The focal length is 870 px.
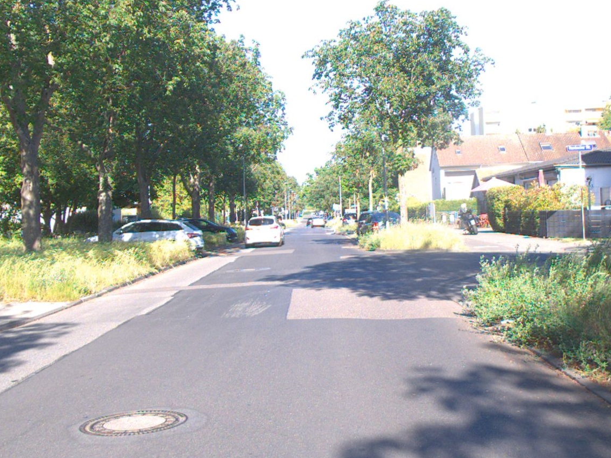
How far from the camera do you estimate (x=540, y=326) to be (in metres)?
9.56

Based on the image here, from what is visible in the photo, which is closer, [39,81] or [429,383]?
[429,383]

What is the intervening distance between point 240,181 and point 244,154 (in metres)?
9.07

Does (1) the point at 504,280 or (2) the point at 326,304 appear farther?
(2) the point at 326,304

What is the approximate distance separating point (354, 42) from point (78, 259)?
1815cm

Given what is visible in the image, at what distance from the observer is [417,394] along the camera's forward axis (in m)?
7.30

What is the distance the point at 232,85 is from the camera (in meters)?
40.2

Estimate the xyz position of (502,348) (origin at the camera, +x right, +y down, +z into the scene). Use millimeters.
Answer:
(2189, 1265, 9570)

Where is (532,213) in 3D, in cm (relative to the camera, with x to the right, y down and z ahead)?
(976, -65, 3686)

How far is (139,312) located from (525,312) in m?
6.91

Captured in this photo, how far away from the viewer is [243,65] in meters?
40.1

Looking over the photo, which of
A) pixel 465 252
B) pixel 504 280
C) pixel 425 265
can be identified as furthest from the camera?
pixel 465 252

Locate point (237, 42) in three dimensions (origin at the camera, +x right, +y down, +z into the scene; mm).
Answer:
(-3248, -8538, 41448)

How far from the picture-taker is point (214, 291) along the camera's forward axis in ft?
58.4

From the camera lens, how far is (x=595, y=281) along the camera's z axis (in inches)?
388

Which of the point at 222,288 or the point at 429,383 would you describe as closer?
the point at 429,383

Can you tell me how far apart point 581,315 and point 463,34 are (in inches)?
987

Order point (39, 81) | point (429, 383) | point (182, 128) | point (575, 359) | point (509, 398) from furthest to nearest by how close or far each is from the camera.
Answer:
point (182, 128), point (39, 81), point (575, 359), point (429, 383), point (509, 398)

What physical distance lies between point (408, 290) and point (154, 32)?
1108 cm

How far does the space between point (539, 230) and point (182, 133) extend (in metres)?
16.5

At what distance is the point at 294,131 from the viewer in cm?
6508

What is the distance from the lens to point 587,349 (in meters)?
8.18

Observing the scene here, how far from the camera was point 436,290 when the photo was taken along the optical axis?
16806 millimetres
